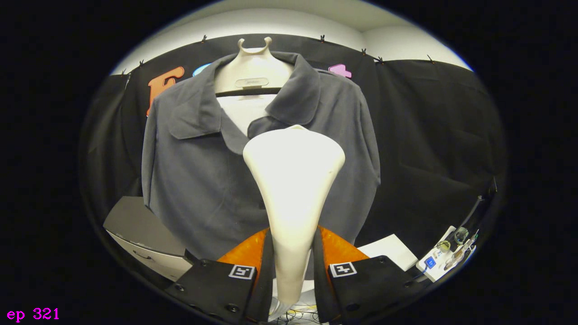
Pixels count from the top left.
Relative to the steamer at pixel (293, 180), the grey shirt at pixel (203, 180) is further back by 82 mm.
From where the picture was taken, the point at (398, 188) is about 870 mm away.
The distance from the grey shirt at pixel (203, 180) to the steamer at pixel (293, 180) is 169 mm.
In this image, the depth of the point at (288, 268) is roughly 105 mm.
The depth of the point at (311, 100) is 215 mm.
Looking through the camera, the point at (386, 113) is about 906 mm away.
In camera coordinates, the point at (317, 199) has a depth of 123 mm.
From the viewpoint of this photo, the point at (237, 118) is 199 mm away.
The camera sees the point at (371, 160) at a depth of 261 mm.
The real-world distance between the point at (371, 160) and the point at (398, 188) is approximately 906 mm.
